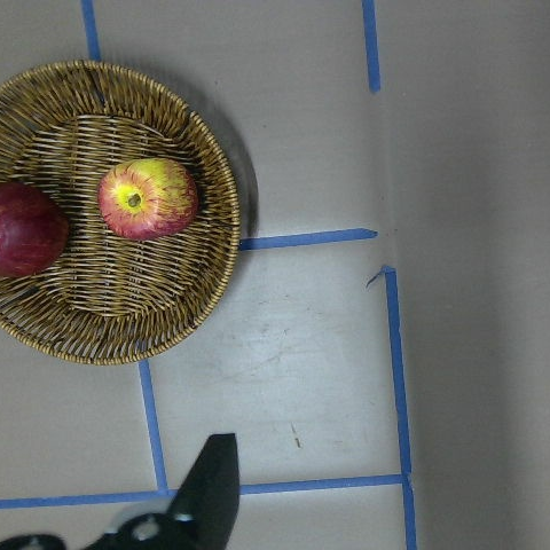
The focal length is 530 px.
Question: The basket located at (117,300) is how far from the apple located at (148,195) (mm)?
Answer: 128 mm

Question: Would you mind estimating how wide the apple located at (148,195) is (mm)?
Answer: 72 mm

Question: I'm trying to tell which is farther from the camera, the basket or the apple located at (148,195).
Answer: the basket

